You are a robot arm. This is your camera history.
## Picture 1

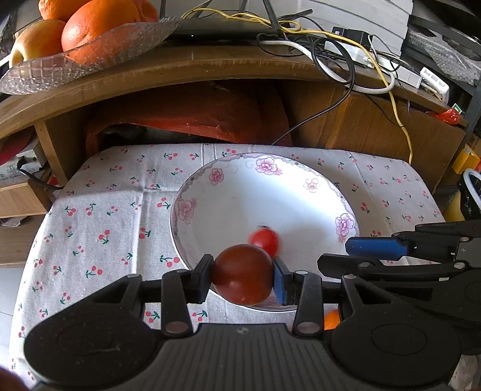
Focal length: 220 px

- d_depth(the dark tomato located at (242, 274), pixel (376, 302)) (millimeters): 54
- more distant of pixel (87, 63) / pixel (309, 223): pixel (309, 223)
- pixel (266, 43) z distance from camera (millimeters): 269
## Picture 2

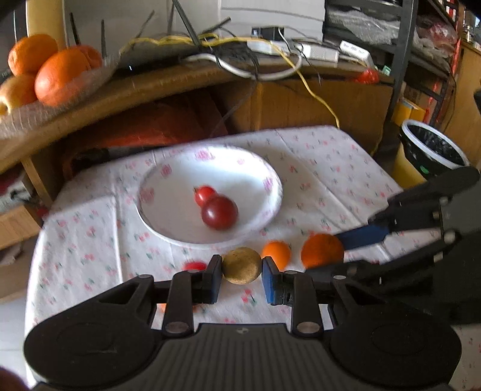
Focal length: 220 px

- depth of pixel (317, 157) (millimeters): 376
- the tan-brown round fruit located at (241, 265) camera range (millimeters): 144
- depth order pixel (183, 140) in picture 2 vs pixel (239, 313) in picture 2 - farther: pixel (183, 140) in picture 2
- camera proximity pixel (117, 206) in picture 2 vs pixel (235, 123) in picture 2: pixel (117, 206) in picture 2
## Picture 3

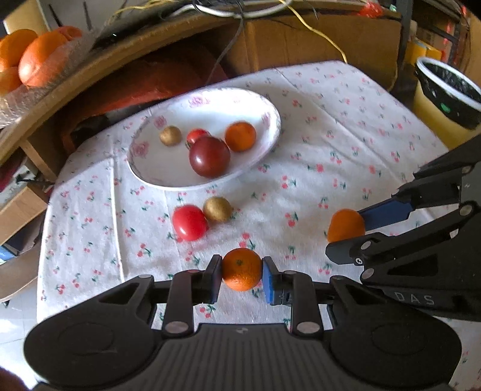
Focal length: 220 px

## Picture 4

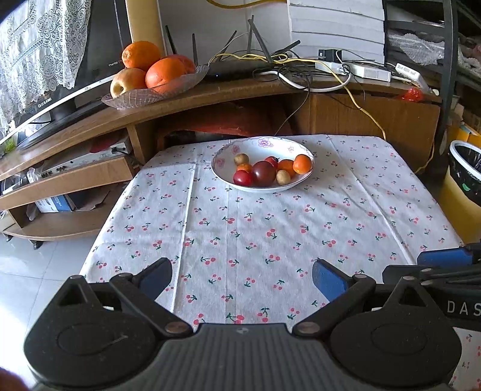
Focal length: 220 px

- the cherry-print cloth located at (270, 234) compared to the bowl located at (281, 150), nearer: cherry-print cloth
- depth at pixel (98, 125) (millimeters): 372
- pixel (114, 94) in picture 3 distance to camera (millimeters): 315
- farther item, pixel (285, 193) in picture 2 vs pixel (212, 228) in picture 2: pixel (285, 193) in picture 2
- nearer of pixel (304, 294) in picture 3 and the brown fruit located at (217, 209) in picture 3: pixel (304, 294) in picture 3
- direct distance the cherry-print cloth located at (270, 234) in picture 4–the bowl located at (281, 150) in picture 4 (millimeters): 212
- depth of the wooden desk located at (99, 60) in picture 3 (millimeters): 199
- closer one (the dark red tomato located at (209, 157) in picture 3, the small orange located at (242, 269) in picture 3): small orange
